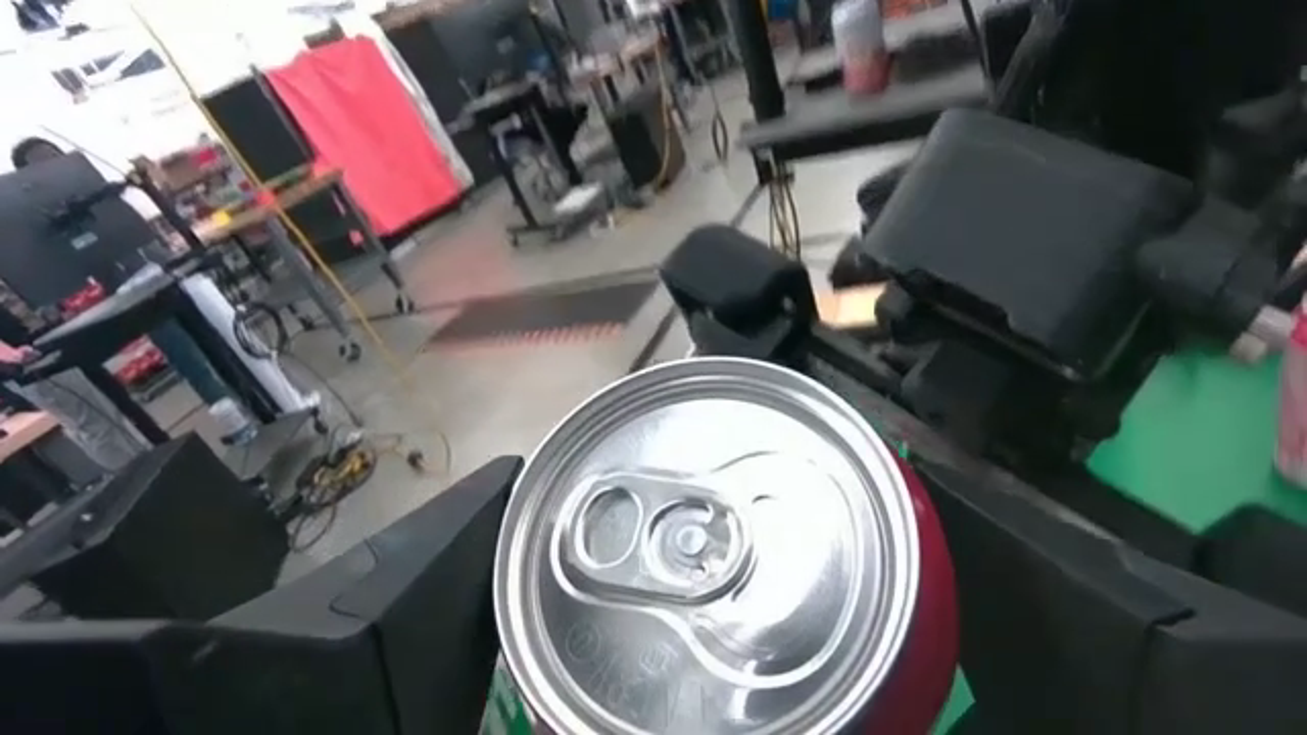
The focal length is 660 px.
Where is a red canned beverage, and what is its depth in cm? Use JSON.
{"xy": [723, 570], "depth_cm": 8.1}
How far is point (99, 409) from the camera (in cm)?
255.4
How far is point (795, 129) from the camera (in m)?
0.984
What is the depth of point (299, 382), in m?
3.388
